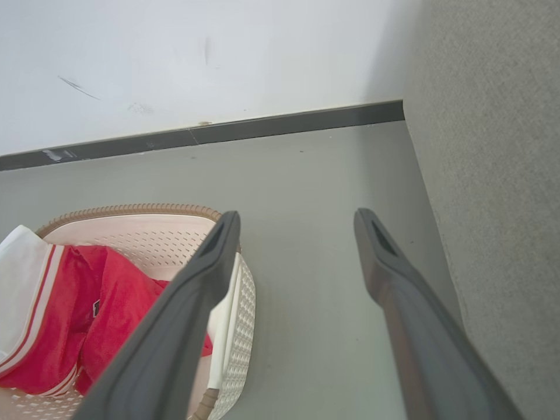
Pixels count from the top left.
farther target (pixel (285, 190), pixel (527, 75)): Pixel (285, 190)
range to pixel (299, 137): 0.539 meters
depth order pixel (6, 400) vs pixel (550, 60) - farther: Pixel (6, 400)
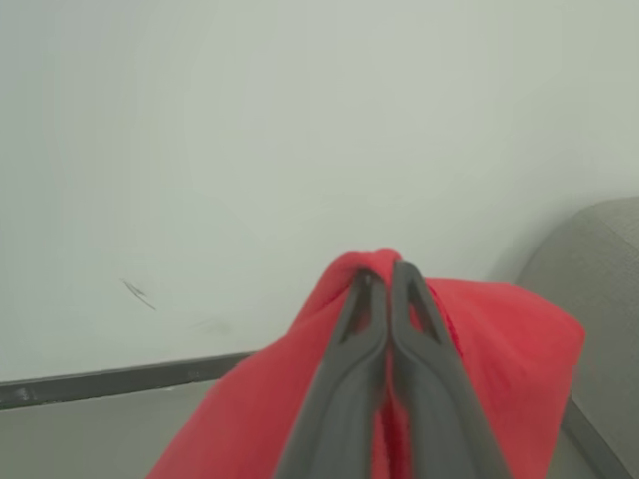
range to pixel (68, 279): 0.537 meters
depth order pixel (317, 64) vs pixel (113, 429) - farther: Pixel (113, 429)
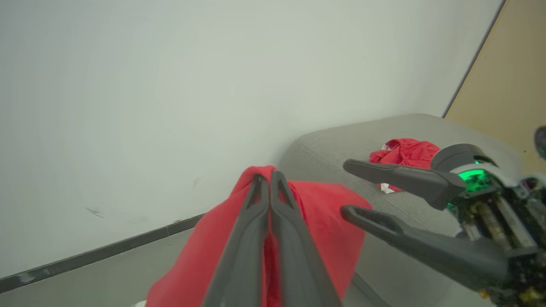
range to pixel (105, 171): 0.460 meters
